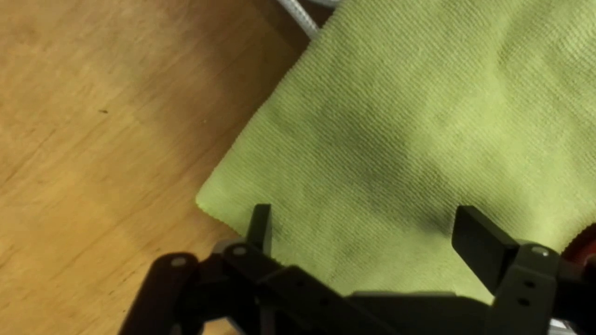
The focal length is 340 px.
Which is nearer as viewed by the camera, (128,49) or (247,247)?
(247,247)

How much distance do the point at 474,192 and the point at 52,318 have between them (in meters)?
0.221

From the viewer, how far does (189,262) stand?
107mm

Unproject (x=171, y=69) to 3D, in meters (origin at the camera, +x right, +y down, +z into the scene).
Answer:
(-0.057, -0.045, 0.152)

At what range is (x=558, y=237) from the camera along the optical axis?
0.176m

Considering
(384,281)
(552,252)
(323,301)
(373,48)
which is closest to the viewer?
(323,301)

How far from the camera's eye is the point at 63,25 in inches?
5.76

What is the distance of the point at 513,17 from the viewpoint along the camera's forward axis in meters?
0.143

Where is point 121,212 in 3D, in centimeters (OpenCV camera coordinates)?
(-8.7, 2.1, 16.7)

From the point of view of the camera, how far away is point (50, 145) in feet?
0.517

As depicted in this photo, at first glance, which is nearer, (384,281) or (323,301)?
(323,301)

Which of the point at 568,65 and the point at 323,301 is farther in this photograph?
the point at 568,65

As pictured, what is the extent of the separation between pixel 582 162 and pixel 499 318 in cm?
12.7

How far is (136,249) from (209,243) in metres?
0.036

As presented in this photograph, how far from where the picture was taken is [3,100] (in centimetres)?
15.2

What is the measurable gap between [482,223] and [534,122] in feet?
0.186

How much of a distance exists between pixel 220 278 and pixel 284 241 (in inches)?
2.36

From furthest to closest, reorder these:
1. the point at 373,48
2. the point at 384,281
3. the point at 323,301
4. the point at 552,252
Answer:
the point at 384,281, the point at 373,48, the point at 552,252, the point at 323,301

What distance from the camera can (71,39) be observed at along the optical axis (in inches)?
5.81

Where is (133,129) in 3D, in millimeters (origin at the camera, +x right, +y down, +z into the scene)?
(-76, -18, 158)

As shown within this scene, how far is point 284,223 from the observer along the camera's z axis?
6.47 inches

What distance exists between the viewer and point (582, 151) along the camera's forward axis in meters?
0.158

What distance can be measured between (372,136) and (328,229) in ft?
0.161
